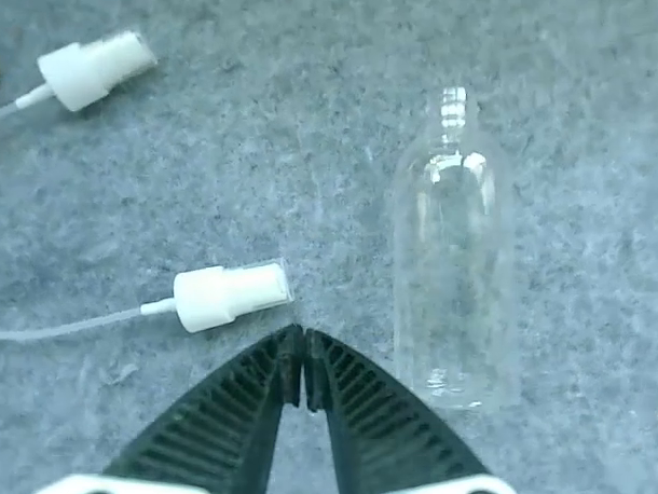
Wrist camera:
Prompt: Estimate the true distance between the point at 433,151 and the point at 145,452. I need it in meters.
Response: About 0.154 metres

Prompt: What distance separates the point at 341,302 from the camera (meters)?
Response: About 0.191 metres

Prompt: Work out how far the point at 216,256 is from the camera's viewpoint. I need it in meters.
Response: About 0.197 metres

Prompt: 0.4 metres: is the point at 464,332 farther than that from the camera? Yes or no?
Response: No

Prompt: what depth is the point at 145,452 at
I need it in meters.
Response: About 0.084 metres

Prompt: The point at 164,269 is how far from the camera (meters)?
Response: About 0.198 metres

